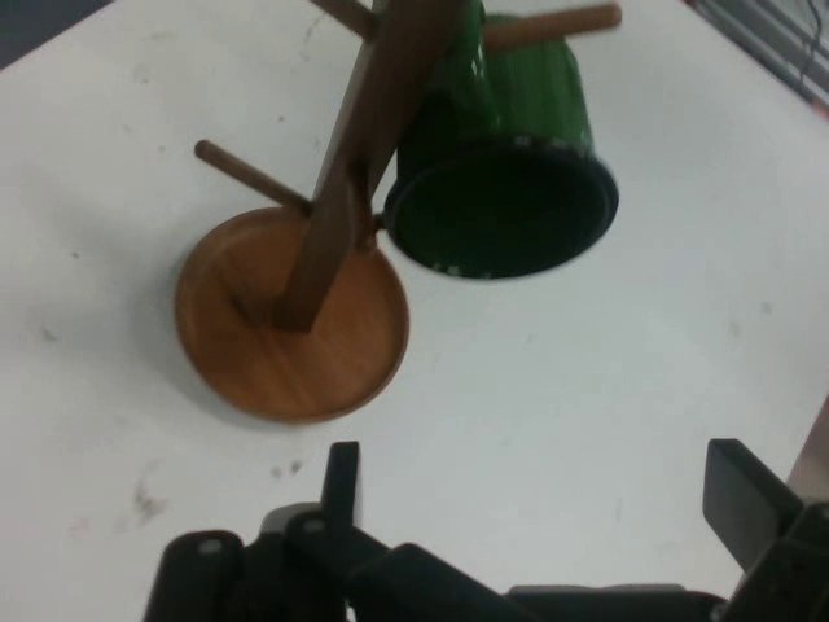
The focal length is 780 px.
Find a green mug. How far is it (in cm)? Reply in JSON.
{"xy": [501, 193], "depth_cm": 34.8}
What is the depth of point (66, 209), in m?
0.50
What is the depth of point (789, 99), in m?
0.74
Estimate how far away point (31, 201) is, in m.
0.50
